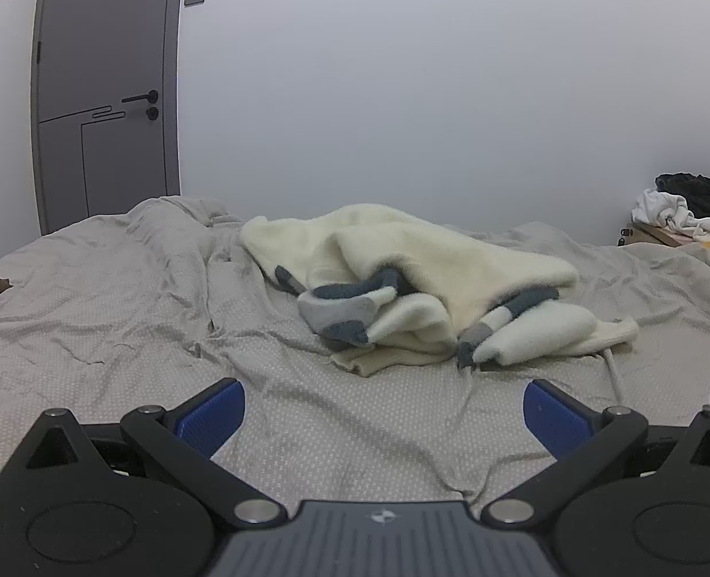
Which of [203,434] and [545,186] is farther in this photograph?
[545,186]

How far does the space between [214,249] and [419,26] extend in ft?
3.30

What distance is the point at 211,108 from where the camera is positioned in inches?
57.34

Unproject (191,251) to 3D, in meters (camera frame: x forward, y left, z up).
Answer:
(0.770, 0.309, 0.069)

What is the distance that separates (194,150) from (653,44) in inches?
68.03

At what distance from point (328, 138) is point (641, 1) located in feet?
4.03

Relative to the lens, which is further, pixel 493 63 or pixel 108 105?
pixel 108 105

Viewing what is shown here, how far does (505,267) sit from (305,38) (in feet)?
3.81

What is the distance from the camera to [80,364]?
48.4cm

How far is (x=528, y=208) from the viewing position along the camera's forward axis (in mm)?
1345

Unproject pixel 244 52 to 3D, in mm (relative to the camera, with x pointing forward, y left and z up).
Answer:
(1355, 415, 849)

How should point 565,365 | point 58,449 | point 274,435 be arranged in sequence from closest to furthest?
point 58,449
point 274,435
point 565,365

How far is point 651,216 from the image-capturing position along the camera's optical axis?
43.17 inches

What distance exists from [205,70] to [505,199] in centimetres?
119.5

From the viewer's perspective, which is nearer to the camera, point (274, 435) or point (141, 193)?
point (274, 435)

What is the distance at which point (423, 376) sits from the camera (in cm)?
45.6

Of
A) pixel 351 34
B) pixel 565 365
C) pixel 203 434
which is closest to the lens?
pixel 203 434

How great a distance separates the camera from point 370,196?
4.784ft

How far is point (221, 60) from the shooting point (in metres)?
1.38

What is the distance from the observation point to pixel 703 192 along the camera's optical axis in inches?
40.21

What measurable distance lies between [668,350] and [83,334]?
85.7cm

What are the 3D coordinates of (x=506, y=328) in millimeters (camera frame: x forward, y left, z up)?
(486, -179, -47)

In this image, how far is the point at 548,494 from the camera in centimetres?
6.2
